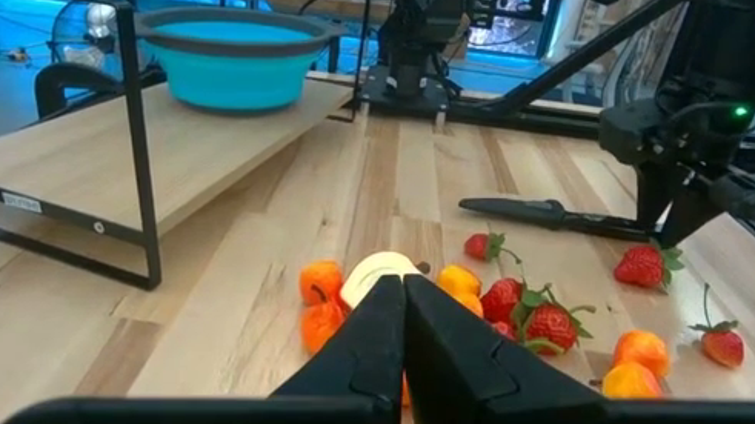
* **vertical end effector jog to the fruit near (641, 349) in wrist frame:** down by 12.5 cm
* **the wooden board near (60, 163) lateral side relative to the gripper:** left
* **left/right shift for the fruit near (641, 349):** right by 15.7 cm
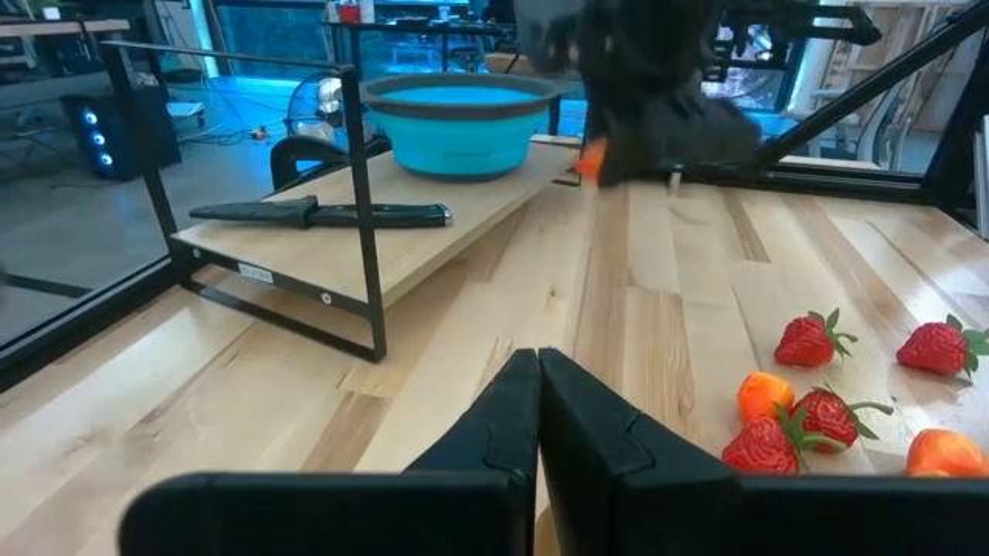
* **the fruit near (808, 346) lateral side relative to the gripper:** right
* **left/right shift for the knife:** left by 16.6 cm
